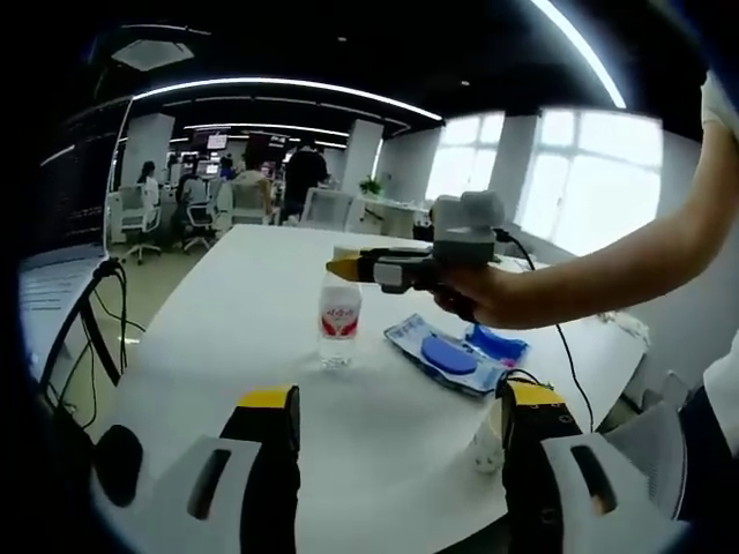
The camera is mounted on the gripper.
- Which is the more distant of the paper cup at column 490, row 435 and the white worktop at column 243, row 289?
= white worktop
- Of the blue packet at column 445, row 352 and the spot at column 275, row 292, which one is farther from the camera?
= spot at column 275, row 292
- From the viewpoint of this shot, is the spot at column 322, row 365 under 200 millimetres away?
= Nope.
